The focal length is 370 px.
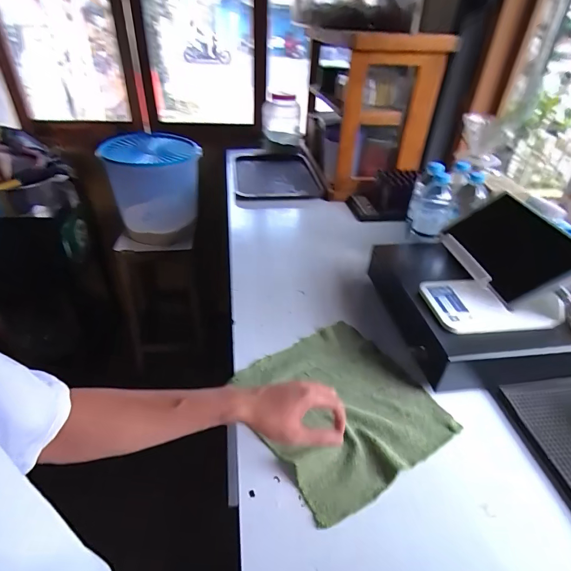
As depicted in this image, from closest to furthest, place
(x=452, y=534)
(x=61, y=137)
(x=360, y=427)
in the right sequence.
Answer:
(x=452, y=534) < (x=360, y=427) < (x=61, y=137)

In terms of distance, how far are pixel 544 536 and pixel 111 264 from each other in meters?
1.583

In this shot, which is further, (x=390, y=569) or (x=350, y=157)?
(x=350, y=157)

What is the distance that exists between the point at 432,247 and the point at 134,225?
1.075 metres

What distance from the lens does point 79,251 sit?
1495mm

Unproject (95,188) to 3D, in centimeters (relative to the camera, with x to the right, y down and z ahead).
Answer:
(-80.7, -41.1, 156.7)

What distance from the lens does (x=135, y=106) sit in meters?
1.506

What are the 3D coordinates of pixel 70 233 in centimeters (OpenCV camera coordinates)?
(-81.0, -19.4, 138.7)

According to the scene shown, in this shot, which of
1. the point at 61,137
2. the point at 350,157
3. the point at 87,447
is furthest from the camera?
the point at 61,137

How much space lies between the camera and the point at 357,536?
1.405 feet

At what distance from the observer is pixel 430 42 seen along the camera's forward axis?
3.179 feet

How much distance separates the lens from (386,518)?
1.454ft

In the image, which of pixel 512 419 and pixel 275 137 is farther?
pixel 275 137

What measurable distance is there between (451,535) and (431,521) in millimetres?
24

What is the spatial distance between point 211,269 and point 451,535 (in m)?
1.199

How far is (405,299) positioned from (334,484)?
1.328 ft

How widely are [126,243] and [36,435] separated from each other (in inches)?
44.53

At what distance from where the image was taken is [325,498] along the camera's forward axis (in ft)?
1.504

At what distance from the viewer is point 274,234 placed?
111.9 centimetres

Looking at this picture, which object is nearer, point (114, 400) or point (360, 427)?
point (114, 400)

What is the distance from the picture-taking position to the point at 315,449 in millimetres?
501

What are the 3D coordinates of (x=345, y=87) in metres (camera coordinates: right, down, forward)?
(0.209, -0.687, 1.279)

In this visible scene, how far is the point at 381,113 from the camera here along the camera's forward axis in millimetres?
1112
